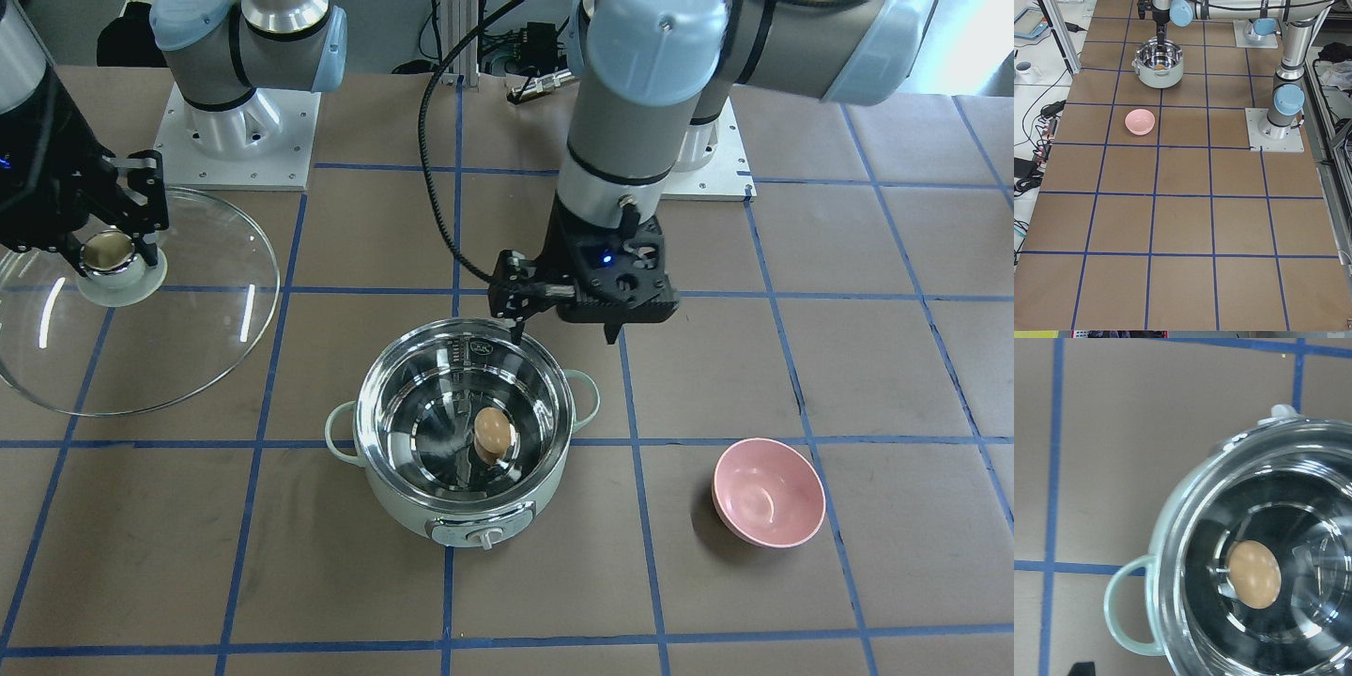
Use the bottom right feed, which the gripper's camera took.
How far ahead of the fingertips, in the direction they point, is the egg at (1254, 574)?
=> roughly 6.9 inches
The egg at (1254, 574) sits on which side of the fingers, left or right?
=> right
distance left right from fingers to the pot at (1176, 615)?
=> left 0.7 inches
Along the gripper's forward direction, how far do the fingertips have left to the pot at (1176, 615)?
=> roughly 4.5 inches
